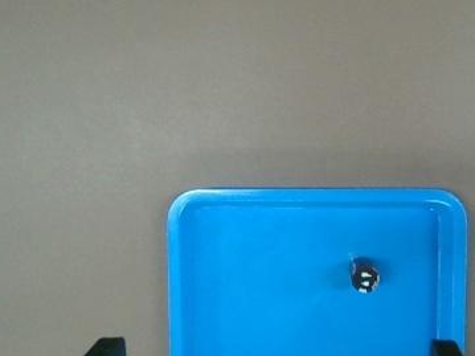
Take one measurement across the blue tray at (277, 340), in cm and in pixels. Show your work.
Actual span ≈ 33.3 cm
Edge pixels: (170, 305), (465, 305)
Apparent span = 465 − 170 = 295 px
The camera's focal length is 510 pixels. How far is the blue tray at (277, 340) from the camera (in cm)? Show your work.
Distance from the camera = focal length × actual span ÷ apparent span = 510 × 33.3 ÷ 295 = 57.6 cm
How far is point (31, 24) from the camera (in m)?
0.595
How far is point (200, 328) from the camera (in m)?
0.606
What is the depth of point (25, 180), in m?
0.604
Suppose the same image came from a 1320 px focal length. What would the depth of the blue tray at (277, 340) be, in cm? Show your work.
Distance from the camera = focal length × actual span ÷ apparent span = 1320 × 33.3 ÷ 295 = 149.0 cm
